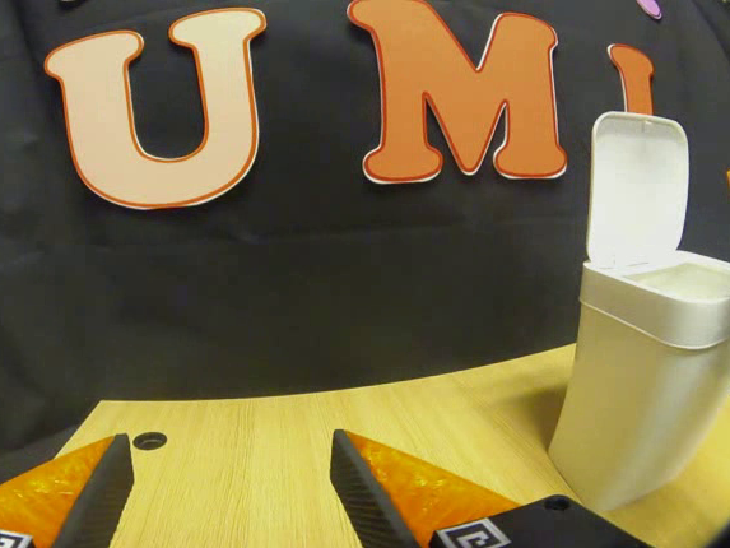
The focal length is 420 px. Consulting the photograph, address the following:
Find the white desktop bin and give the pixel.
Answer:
(656, 395)

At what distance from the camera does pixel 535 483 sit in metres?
0.408

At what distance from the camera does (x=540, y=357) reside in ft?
2.484

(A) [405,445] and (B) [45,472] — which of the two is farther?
(A) [405,445]

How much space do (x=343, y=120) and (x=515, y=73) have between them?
1.039ft

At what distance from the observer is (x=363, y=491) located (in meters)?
0.112

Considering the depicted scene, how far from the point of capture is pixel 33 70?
0.403m

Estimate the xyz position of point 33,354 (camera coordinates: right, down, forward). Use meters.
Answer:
(-0.528, 0.164, 0.493)

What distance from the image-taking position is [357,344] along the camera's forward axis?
0.654 meters

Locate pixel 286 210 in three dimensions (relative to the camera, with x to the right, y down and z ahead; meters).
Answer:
(-0.109, -0.101, 0.558)

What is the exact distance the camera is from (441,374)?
723 millimetres

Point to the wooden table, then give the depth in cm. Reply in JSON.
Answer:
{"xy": [240, 511], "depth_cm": 36.8}

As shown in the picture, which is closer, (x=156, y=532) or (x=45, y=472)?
(x=45, y=472)

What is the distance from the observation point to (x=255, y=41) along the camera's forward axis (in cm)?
46.7

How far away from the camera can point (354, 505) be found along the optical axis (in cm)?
11.6

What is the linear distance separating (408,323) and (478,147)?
13.01 inches

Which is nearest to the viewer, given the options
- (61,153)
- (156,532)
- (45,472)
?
(45,472)

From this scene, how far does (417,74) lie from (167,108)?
1.195ft

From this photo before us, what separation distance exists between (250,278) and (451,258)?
316mm
